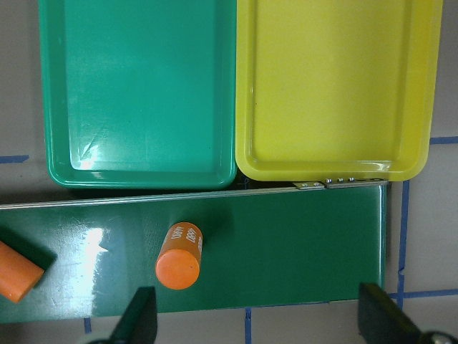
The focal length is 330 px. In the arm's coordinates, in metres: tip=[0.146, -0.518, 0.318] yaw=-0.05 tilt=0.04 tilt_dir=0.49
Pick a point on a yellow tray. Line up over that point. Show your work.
Yellow tray: at (336, 74)
Going straight down, the gripper lands at: (233, 200)
Gap right in the picture: about 0.149 m
Gap up in the picture: about 0.161 m
Picture right, in the arm's axes = (cos(yaw), sin(yaw)) = (cos(-0.05), sin(-0.05)) = (0.999, -0.050)
Picture up, in the arm's axes = (-sin(yaw), cos(yaw)) = (0.050, 0.999)
Move = gap right * picture right + gap up * picture up = 0.149 * (0.999, -0.050) + 0.161 * (0.050, 0.999) = (0.157, 0.153) m
Goal = tip + move = (0.146, -0.518) + (0.157, 0.153) = (0.303, -0.365) m
Length of the move = sqrt(0.157^2 + 0.153^2) = 0.219 m
Lined up already (within 0.02 m)? 0.219 >= 0.02, so no
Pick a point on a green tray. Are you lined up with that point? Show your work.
Green tray: at (139, 73)
Going straight down, the gripper lands at: (233, 200)
Gap right in the picture: about -0.122 m
Gap up in the picture: about 0.167 m
Picture right, in the arm's axes = (cos(yaw), sin(yaw)) = (cos(-0.05), sin(-0.05)) = (0.999, -0.050)
Picture up, in the arm's axes = (-sin(yaw), cos(yaw)) = (0.050, 0.999)
Move = gap right * picture right + gap up * picture up = -0.122 * (0.999, -0.050) + 0.167 * (0.050, 0.999) = (-0.114, 0.173) m
Goal = tip + move = (0.146, -0.518) + (-0.114, 0.173) = (0.032, -0.345) m
Length of the move = sqrt((-0.114)^2 + 0.173^2) = 0.207 m
Lined up (within 0.02 m)? 0.207 >= 0.02, so no
